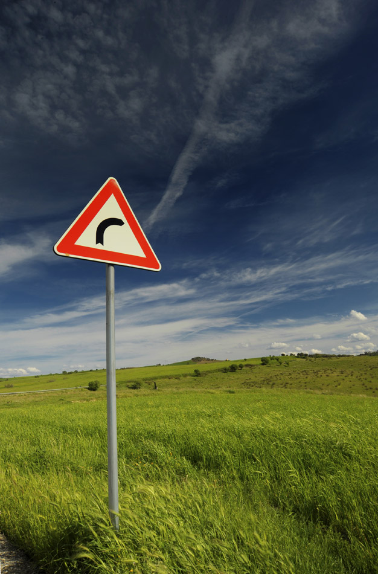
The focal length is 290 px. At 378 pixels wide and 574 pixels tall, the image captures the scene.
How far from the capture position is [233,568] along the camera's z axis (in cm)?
224

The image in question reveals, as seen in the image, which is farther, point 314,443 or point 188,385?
point 188,385

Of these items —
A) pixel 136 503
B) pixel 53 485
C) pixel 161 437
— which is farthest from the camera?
pixel 161 437

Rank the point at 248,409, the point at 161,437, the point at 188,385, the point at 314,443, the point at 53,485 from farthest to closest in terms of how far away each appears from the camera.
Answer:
the point at 188,385 → the point at 248,409 → the point at 161,437 → the point at 314,443 → the point at 53,485

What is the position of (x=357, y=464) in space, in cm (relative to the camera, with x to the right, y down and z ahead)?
(266, 281, 463)

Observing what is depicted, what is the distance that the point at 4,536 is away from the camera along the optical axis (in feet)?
12.3

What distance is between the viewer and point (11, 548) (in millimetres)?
3469

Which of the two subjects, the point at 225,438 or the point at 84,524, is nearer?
the point at 84,524

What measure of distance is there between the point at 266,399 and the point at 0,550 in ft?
79.4

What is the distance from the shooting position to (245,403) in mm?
21234

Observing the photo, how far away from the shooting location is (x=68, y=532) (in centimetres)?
302

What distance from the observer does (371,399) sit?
2897 centimetres

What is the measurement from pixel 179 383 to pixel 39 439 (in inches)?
2316

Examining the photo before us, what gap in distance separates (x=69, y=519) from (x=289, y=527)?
2.38m

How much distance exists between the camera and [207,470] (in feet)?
18.5

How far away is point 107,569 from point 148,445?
4865mm

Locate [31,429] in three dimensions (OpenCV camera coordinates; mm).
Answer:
(-5887, 5324, 10930)

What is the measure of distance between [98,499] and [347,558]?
263cm

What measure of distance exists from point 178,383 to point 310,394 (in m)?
36.3

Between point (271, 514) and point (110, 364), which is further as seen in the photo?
point (271, 514)

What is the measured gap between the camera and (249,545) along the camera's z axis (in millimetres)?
2551

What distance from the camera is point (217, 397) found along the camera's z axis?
2798 cm

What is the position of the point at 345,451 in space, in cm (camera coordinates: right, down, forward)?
(284, 300, 534)
